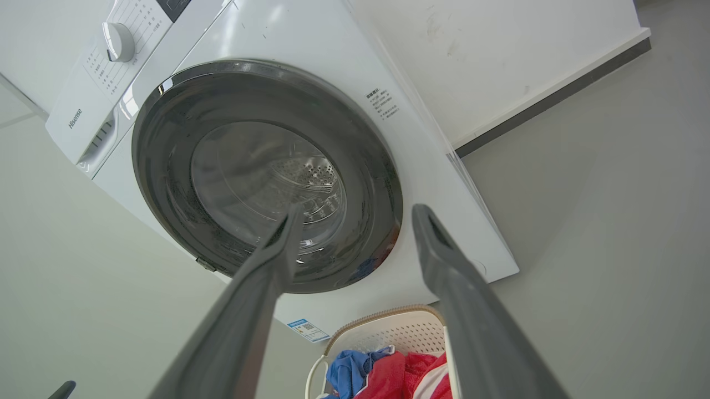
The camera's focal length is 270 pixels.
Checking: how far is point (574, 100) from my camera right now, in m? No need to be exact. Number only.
0.89
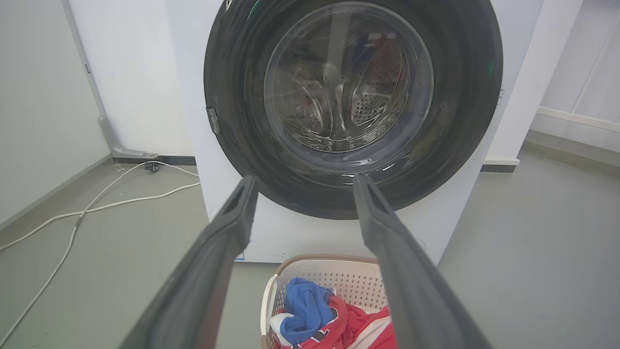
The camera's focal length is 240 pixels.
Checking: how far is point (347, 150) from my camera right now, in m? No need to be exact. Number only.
0.54
